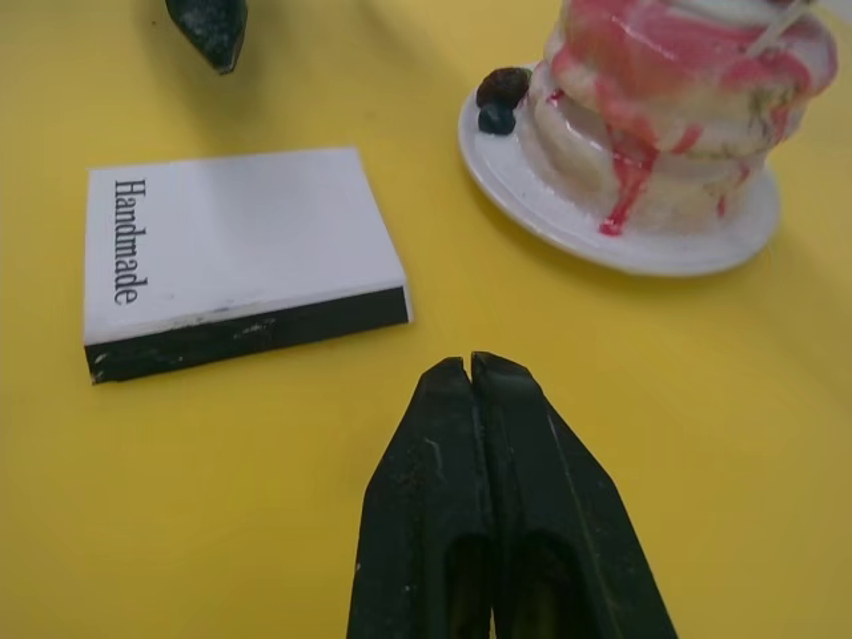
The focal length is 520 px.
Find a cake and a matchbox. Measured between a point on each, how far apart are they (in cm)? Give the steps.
Cake: pixel (686, 108), depth ≈ 14.3 cm
Matchbox: pixel (228, 260), depth ≈ 13.8 cm
Offset in the image plane ≈ 13.2 cm
Depth offset = 14.3 - 13.8 = 0.5 cm
Straight-line distance = sqrt(offset in the image plane^2 + depth offset^2) = sqrt(13.2^2 + 0.5^2) = 13.2 cm
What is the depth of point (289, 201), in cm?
15.6
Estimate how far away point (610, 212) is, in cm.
16.7
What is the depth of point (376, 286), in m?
0.142
